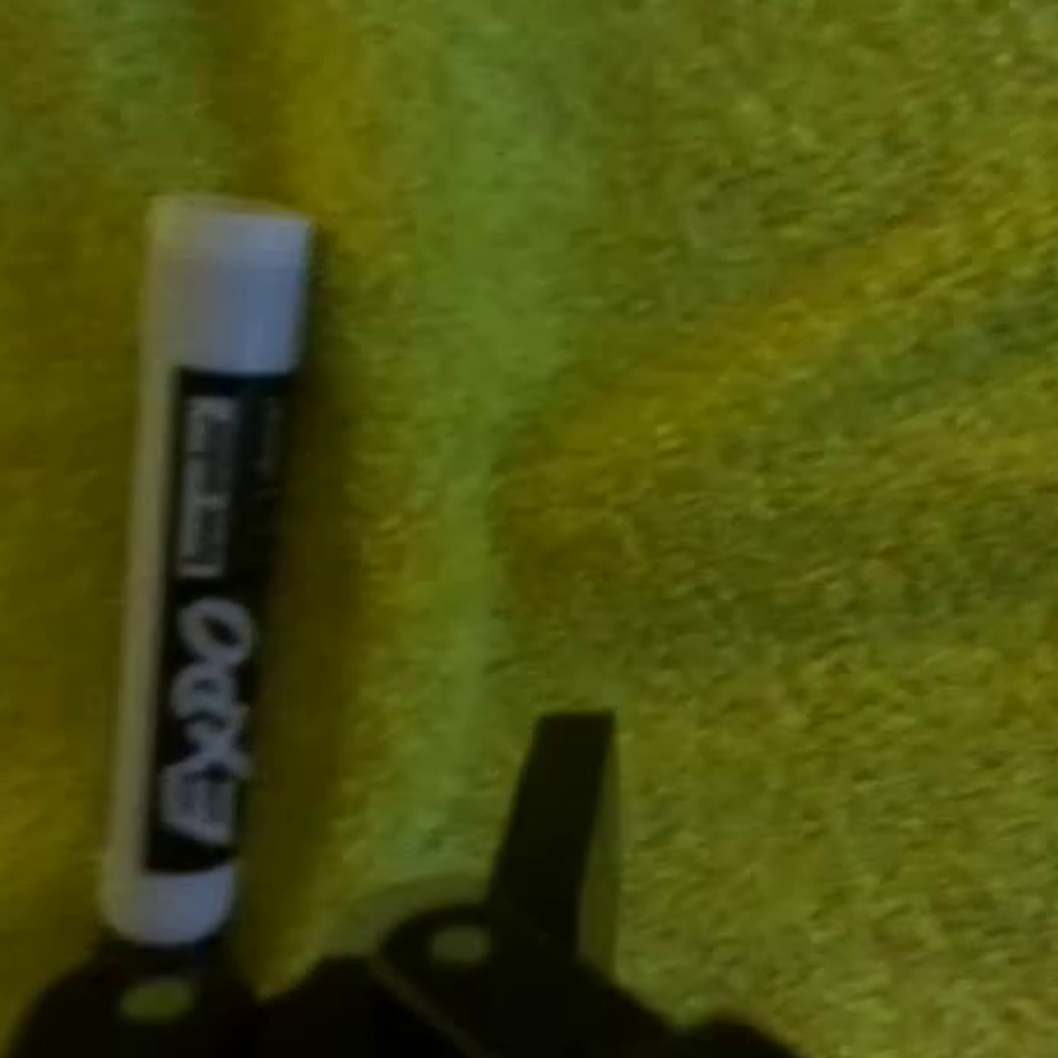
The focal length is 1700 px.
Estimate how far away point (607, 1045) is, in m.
0.099
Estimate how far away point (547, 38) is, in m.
0.201
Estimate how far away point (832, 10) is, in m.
0.197
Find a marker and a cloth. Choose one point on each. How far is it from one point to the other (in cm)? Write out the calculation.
Marker: pixel (230, 244), depth ≈ 20.8 cm
Cloth: pixel (890, 77), depth ≈ 19.8 cm
Gap across the image ≈ 8.2 cm
Depth gap = 20.8 - 19.8 = 1.0 cm
Total distance = √(gap across the image² + depth gap²) = √(8.2² + 1.0²) = 8.3 cm
